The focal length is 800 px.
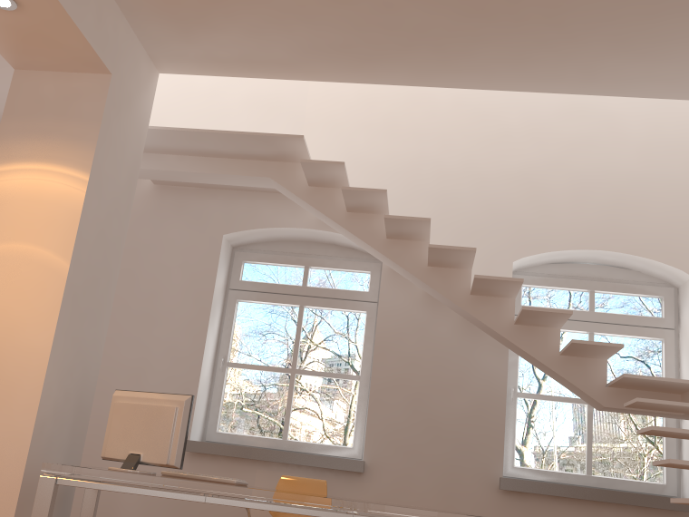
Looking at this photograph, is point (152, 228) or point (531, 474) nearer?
point (531, 474)

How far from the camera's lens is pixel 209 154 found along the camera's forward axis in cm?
588

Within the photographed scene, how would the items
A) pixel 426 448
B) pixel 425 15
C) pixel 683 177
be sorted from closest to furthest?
pixel 425 15
pixel 426 448
pixel 683 177

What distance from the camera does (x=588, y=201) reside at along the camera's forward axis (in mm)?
6276

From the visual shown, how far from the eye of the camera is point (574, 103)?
652 centimetres

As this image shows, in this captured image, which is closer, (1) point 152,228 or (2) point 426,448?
(2) point 426,448

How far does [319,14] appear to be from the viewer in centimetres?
462

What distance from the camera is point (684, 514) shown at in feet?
18.4

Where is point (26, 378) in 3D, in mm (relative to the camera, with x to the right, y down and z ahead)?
(-1698, 642, 4275)

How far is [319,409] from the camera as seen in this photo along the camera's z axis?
8.10 meters

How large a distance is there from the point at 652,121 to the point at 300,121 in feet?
9.26

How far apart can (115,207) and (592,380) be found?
10.6ft

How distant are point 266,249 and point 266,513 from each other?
83.6 inches

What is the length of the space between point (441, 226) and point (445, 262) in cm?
96

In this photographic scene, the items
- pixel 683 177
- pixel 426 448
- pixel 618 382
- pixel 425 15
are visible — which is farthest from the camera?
pixel 683 177

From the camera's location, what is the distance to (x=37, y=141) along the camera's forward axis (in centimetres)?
468

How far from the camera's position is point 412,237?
5.53 metres

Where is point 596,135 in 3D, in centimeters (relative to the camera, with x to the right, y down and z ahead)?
(201, -98, 642)

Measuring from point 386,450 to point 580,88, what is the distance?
2.85 m

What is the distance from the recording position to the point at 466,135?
6.52 meters

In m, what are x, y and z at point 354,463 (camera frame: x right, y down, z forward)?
(0.07, 1.46, 5.80)

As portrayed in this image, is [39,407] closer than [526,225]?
Yes

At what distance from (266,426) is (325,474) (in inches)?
91.3
